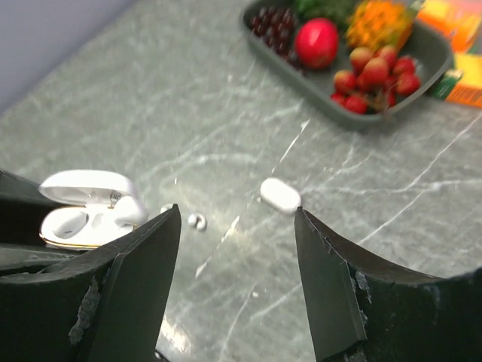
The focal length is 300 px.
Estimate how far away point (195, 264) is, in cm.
43.8
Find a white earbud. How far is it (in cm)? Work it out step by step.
Position in the image: (76, 220)
Endpoints: (61, 237), (80, 210)
Size in pixels = √((80 - 61)² + (237 - 210)²) = 33 px
Actual size ≈ 1.7 cm
Distance = focal length · actual size / size in pixels = 300 · 1.7 / 33 = 15.5 cm
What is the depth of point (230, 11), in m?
0.659
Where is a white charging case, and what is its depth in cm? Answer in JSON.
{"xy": [91, 191], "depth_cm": 15.9}
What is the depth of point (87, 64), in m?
0.617
